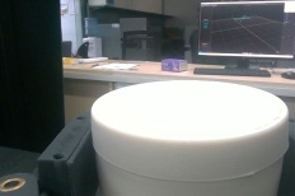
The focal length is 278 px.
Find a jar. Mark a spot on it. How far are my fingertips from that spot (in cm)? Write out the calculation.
Where the fingertips would meet: at (177, 126), depth ≈ 11.2 cm
Jar: at (189, 167), depth ≈ 5.8 cm
Ahead = object depth - fingertip depth = 5.8 - 11.2 = -5.4 cm
Right of the fingertips ≈ -0.2 cm
Down from the fingertips ≈ 0.6 cm
Straight-line distance = √(ahead² + right² + down²) = √((-5.4)² + (-0.2)² + 0.6²) = 5.4 cm
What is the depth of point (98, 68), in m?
1.80
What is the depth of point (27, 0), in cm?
129.7
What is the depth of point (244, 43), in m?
1.78
